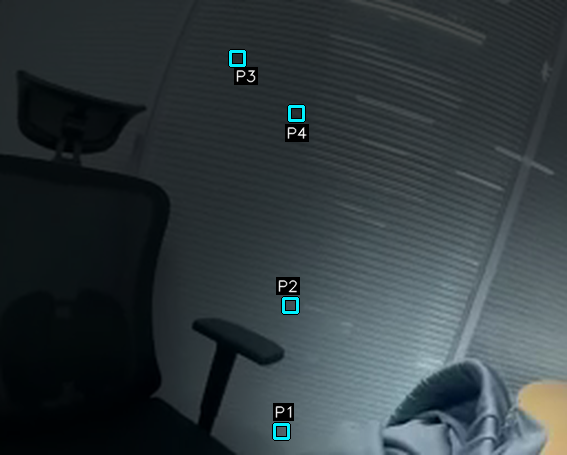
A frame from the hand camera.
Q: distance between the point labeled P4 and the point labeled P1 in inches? Around 39.1 in
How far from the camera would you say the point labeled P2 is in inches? Around 39.6 in
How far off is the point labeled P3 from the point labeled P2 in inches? Around 29.4 in
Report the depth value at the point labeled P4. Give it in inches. Around 39.2 in
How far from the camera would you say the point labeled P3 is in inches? Around 41.3 in
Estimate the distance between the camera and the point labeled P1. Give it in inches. Around 40.4 in
